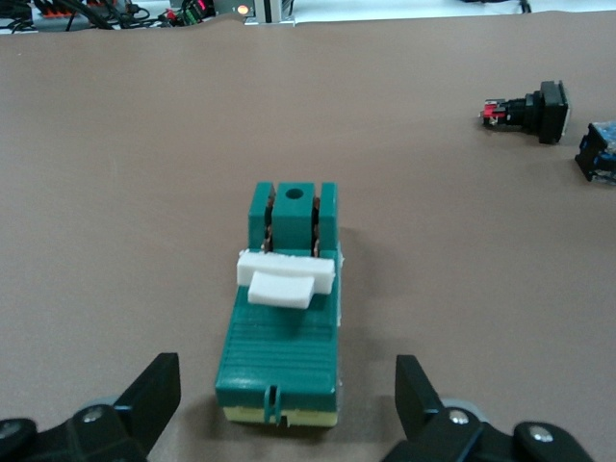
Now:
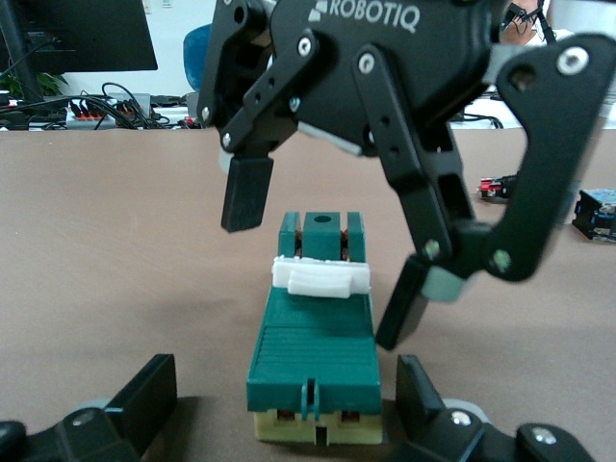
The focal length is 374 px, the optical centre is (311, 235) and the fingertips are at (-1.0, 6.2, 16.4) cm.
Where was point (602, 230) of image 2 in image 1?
[603, 172]
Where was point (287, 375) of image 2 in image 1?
[252, 381]
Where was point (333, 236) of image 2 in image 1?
[304, 218]
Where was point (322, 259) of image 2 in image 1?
[288, 254]
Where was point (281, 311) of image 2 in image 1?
[249, 305]
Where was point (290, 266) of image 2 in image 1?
[253, 266]
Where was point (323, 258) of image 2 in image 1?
[290, 251]
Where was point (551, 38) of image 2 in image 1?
out of view
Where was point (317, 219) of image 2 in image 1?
[289, 194]
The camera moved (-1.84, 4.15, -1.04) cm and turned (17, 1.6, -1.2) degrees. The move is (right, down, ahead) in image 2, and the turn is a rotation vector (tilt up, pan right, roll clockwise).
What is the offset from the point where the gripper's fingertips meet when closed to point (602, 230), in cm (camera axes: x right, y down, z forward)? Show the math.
Match in image 1: (603, 172)
Lens distortion: small
Without the rotation = (603, 172) rotated by (-17, -1.6, 1.2) degrees = (586, 290)
Shift in y = 290 - 230 = 60 px
Pixels from centre = 290 - 235 = 55 px
Depth = (focal length · move down - pixels from centre · move ahead) / shift = (374 · 4.15 - 55 · (-1.04)) / 60 = (1552.1 - (-57.2)) / 60 = 1609.3 / 60 = 26.8 cm
Right of the camera ≈ 21.1 cm
Down from the camera ≈ -0.3 cm
Offset = (right, down, depth) - fingertips = (21.1, -0.3, 26.8) - (-1.0, 6.2, 16.4) = (22.1, -6.5, 10.4) cm
Between the fingers? no
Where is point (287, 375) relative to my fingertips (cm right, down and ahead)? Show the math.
Match in image 1: (252, 381)
Lens distortion: small
Without the rotation = (252, 381) rotated by (-17, -1.6, 1.2) degrees = (224, 530)
Shift in y = 530 - 375 = 155 px
Pixels from centre = 530 - 235 = 295 px
Depth = (focal length · move down - pixels from centre · move ahead) / shift = (374 · 4.15 - 295 · (-1.04)) / 155 = (1552.1 - (-306.8)) / 155 = 1858.9 / 155 = 12.0 cm
Right of the camera = (x - centre x) · depth / focal length = (287 - 311) · 12.0 / 374 = -0.8 cm
Down from the camera = (y - centre y) · depth / focal length = (375 - 235) · 12.0 / 374 = 4.5 cm
Offset = (right, down, depth) - fingertips = (-0.8, 4.5, 12.0) - (-1.0, 6.2, 16.4) = (0.2, -1.7, -4.4) cm
Between the fingers? no
